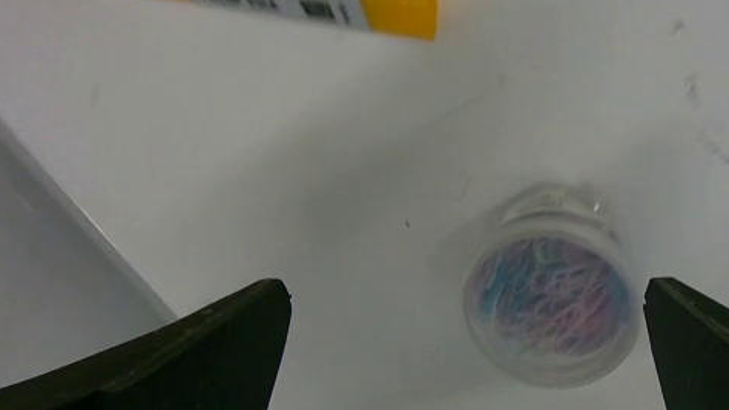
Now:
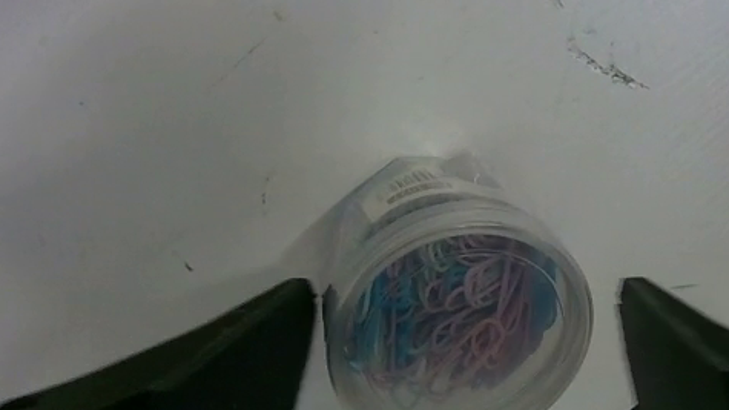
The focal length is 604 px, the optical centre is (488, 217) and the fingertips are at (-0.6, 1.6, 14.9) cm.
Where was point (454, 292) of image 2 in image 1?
[553, 282]
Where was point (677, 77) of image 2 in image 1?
out of view
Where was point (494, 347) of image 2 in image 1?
[577, 324]
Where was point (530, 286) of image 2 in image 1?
[610, 292]
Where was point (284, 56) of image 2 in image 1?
[498, 103]
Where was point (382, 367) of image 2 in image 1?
[500, 321]
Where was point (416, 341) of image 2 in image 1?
[524, 309]
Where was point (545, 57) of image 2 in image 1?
[679, 140]
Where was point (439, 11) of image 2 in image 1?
[606, 94]
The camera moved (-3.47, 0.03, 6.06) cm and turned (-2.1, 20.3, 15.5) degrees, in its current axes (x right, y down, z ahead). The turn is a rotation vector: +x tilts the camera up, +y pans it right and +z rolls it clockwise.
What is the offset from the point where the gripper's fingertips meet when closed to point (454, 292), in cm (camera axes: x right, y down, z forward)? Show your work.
Same point in image 1: (553, 282)
Lens distortion: small
Corrected for the turn = (553, 282) rotated by (2.1, -20.3, -15.5) degrees = (351, 270)
Shift in x = 351 - 454 = -103 px
Pixels from centre = 351 - 488 = -137 px
Depth = (focal length × move right - pixels from centre × move ahead) / shift = (604 × (-3.47) - (-137) × 6.06) / (-103) = (-2095.88 - (-830.22)) / (-103) = -1265.66 / (-103) = 12.3 cm
Right of the camera = (x - centre x) × depth / focal length = (454 - 488) × 12.3 / 604 = -0.7 cm
Down from the camera = (y - centre y) × depth / focal length = (292 - 217) × 12.3 / 604 = 1.5 cm
Offset = (right, down, depth) - fingertips = (-0.7, 1.5, 12.3) - (-0.6, 1.6, 14.9) = (-0.1, -0.1, -2.6) cm
Between the fingers? no
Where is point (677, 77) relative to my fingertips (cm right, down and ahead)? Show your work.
Same point in image 1: out of view, so can't triangulate
Depth by eye ≈ 17.2 cm
Right of the camera = (x - centre x) × depth / focal length = (677 - 488) × 17.2 / 604 = 5.4 cm
Down from the camera = (y - centre y) × depth / focal length = (77 - 217) × 17.2 / 604 = -4.0 cm
Offset = (right, down, depth) - fingertips = (5.4, -4.0, 17.2) - (-0.6, 1.6, 14.9) = (6.0, -5.6, 2.3) cm
Between the fingers? no
